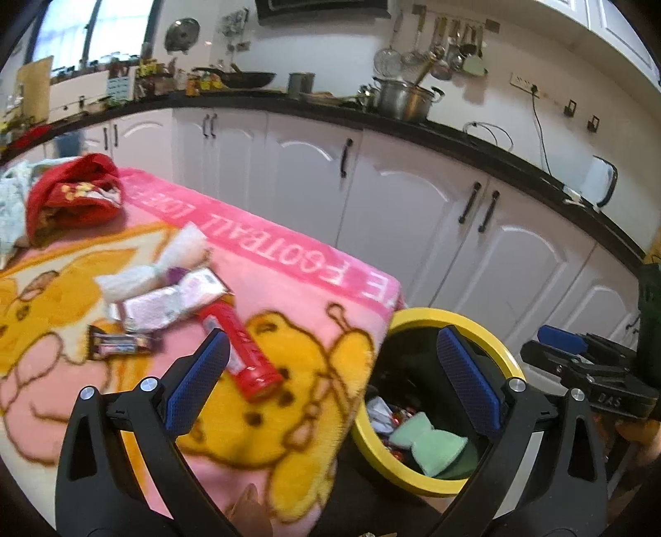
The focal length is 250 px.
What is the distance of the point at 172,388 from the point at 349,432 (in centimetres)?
20.4

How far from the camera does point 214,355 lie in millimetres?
95

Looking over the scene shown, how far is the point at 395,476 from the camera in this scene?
16.5cm

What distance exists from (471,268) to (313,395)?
2.189 feet

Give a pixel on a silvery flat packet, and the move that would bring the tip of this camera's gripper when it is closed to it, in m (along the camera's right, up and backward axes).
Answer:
[173, 301], offset (-0.145, -0.001, -0.072)

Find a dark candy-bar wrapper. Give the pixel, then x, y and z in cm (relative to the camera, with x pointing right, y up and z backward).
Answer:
[120, 345], at (-18.1, -7.1, -15.5)

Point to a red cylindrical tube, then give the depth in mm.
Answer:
(239, 351), 175 mm

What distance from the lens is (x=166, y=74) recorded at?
118.3cm

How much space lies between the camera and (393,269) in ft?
2.748

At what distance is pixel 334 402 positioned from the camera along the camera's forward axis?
0.595ft

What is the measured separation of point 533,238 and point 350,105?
0.849 m

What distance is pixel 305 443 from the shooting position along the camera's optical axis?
0.149 m

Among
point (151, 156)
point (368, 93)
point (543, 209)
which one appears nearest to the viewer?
point (543, 209)

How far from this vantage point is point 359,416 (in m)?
0.216

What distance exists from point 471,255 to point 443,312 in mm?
400

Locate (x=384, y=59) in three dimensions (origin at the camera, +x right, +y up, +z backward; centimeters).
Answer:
(26.5, 99.3, -92.8)

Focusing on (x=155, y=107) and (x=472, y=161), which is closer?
(x=472, y=161)

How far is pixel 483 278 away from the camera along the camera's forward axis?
671 millimetres

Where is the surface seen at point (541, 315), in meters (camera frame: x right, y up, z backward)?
(0.673, -0.169, -0.591)

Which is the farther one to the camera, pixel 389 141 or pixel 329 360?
pixel 389 141

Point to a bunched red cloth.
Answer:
[74, 193]
